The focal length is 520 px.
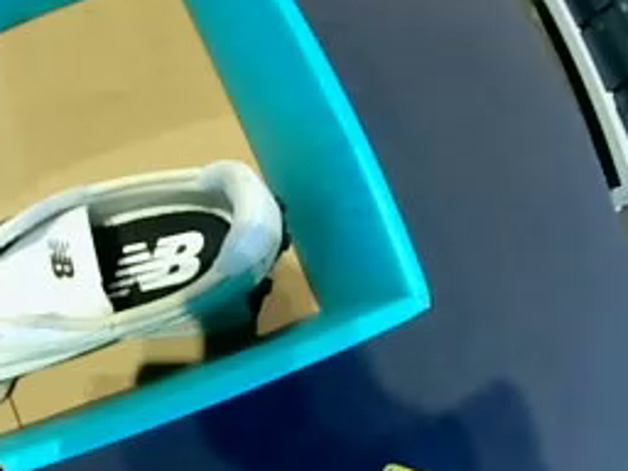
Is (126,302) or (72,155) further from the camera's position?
(72,155)

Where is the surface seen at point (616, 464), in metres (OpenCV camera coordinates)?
(0.297, 0.196, 0.390)

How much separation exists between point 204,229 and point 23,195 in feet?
0.439

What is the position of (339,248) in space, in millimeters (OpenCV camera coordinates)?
(14, 7, 269)

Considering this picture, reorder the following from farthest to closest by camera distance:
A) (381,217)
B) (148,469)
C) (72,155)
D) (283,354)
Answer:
(72,155), (148,469), (381,217), (283,354)

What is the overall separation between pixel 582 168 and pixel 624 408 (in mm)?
220

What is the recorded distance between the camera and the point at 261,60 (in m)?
0.271

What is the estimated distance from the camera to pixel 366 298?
258mm

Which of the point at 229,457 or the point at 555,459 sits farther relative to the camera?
the point at 555,459

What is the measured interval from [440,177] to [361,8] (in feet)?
0.513

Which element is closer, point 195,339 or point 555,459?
point 195,339

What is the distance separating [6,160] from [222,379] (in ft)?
0.773

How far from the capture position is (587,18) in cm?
136.3

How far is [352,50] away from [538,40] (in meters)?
0.214

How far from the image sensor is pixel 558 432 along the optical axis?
14.81 inches

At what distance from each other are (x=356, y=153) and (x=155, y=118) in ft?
0.586

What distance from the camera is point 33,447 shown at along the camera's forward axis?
0.158m

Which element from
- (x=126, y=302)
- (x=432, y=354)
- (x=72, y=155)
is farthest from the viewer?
(x=432, y=354)

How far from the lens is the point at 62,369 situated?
287mm

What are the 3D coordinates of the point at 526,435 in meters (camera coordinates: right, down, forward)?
(0.177, 0.150, 0.368)

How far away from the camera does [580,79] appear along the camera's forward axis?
57.75 inches

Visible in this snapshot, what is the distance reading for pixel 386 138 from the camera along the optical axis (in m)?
0.386

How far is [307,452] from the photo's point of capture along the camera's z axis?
0.321 m
